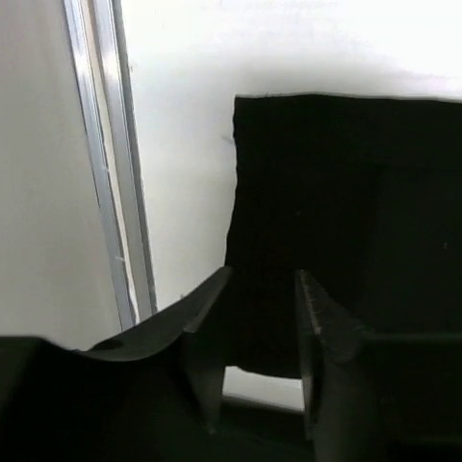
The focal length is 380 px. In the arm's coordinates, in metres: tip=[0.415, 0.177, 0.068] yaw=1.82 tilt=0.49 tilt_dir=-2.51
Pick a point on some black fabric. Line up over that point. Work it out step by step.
Black fabric: pixel (439, 216)
Spot straight below the gripper: (286, 225)
Gap right in the image ≈ 0.074 m
Gap up in the image ≈ 0.011 m
Image right, in the arm's axes = (cos(yaw), sin(yaw)) = (cos(1.82), sin(1.82)) = (-0.247, 0.969)
Image up, in the arm's axes = (-sin(yaw), cos(yaw)) = (-0.969, -0.247)
Move = gap right × image right + gap up × image up = 0.074 × (-0.247, 0.969) + 0.011 × (-0.969, -0.247) = (-0.029, 0.069) m
New position = tip + move = (0.415, 0.177) + (-0.029, 0.069) = (0.386, 0.246) m
Length of the move = √((-0.029)² + 0.069²) = 0.075 m
Lined up before the move (within 0.02 m)? 0.075 ≥ 0.02, so no
